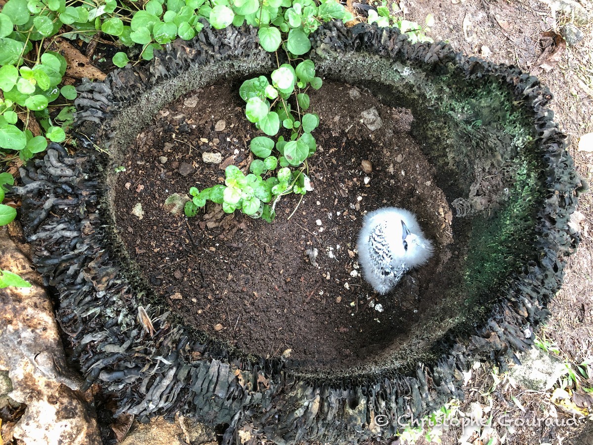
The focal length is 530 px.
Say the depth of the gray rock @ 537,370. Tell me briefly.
Estimated at 105.8 cm.
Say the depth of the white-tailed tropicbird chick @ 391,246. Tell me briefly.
Estimated at 102.8 cm.
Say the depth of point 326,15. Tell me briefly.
Estimated at 85.9 cm.
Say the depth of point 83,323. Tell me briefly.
Estimated at 76.7 cm.
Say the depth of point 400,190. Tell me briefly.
Estimated at 103.8 cm.
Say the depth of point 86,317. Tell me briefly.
Estimated at 76.6 cm.
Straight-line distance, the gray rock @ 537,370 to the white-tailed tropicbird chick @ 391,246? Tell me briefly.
Somewhere around 39.1 cm.
